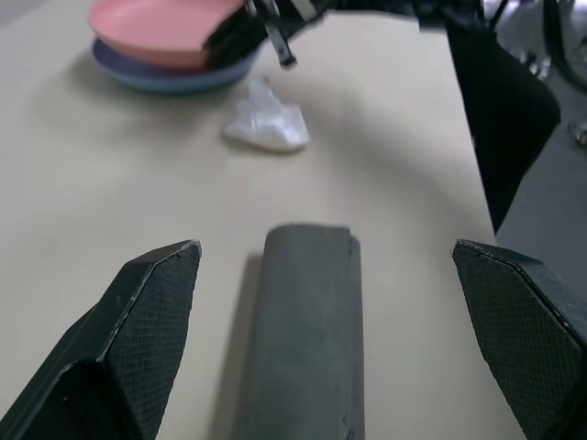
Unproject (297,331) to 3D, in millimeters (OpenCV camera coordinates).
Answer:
(3, 55, 179)

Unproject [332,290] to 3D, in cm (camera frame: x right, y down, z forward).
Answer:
(2.2, 3.7, 19.4)

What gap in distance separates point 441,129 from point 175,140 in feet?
0.848

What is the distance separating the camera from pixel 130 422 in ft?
0.201

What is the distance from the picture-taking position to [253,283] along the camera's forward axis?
23.4cm

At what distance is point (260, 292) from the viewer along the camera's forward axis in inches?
7.94

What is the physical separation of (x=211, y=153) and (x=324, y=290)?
18.4 centimetres

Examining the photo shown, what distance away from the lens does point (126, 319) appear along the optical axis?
0.203 ft

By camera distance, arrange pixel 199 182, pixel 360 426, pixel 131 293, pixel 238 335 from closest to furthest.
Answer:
1. pixel 131 293
2. pixel 360 426
3. pixel 238 335
4. pixel 199 182

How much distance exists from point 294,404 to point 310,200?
0.162m

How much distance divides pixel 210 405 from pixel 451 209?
224mm

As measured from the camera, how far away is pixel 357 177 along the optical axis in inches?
12.06

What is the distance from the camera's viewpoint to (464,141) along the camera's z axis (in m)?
0.348

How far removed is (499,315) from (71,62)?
0.505 m

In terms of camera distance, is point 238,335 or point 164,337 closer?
point 164,337

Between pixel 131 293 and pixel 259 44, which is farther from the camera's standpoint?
pixel 259 44

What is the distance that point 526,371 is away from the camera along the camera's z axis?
0.227 feet

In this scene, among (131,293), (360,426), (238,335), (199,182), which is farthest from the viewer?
(199,182)

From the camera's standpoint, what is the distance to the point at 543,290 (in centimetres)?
6.7

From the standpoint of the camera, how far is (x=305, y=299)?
0.625 ft

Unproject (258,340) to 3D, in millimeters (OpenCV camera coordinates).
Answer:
(-17, 60, 180)

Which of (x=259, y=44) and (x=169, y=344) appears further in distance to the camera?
(x=259, y=44)

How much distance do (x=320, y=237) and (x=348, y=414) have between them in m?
0.097
